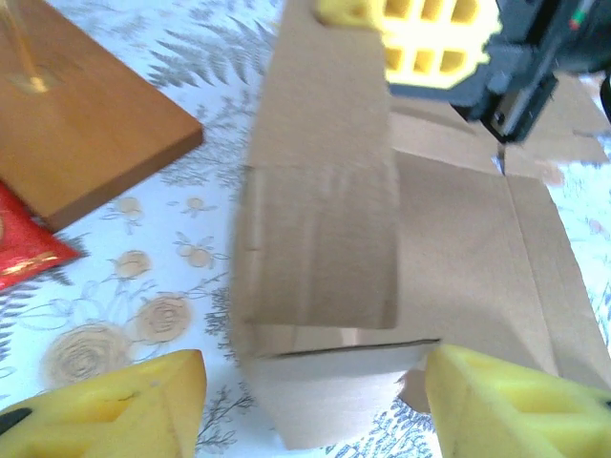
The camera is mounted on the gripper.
[request] Which vertical line of a 3x3 composition grid lies closer to the red packet seen at <31, 250>: right or left?
[reply] left
[request] Rejecting the object shown lower in the frame, which of the red packet seen at <31, 250> or the wooden block seen at <79, 142> would be chosen?
[reply] the wooden block
[request] For a person standing where the camera is and facing the same way, which hand, left or right, is farther from the wooden block seen at <79, 142>?
[reply] right
